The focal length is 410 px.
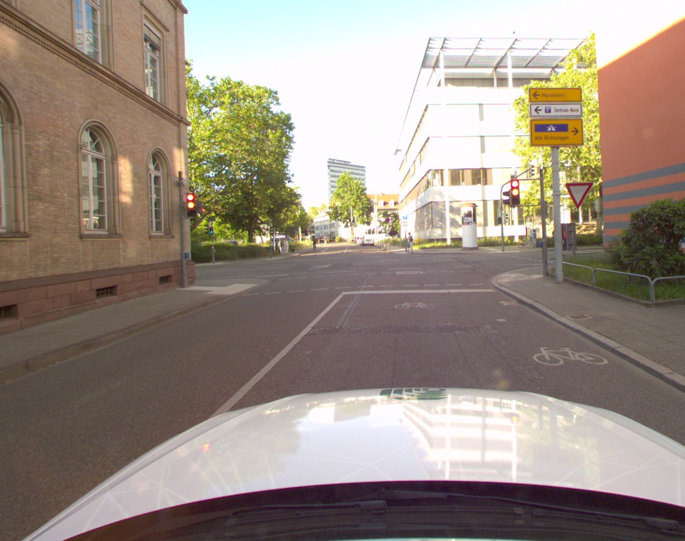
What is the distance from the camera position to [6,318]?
861cm

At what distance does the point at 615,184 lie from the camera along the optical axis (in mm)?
14429

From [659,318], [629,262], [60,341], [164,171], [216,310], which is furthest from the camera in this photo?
[164,171]

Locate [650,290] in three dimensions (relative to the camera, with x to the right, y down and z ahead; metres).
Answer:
(5.87, 0.41, 6.89)

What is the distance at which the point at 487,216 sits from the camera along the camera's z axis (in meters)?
45.1

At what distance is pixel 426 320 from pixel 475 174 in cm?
4768

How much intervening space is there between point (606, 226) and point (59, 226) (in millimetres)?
17879

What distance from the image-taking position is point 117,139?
38.8 feet

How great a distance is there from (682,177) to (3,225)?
1720cm

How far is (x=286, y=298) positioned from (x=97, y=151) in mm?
6212

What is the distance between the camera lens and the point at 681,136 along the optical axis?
10.8 metres

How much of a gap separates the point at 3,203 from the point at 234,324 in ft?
16.0

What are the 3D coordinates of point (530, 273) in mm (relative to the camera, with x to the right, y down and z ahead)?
(6874, 109, 13802)

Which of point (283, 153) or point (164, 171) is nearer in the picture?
point (164, 171)

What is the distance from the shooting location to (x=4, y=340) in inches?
311

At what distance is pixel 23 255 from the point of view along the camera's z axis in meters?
8.92

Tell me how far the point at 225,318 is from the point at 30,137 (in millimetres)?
5169

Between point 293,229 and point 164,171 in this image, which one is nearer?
point 164,171

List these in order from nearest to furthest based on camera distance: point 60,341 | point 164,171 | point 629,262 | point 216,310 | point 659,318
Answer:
point 659,318 → point 60,341 → point 629,262 → point 216,310 → point 164,171

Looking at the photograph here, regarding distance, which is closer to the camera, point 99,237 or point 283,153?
point 99,237

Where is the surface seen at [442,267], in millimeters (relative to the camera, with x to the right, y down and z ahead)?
(4767, -154, 18289)

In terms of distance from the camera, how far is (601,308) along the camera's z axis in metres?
7.09

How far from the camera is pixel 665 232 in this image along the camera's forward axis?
299 inches
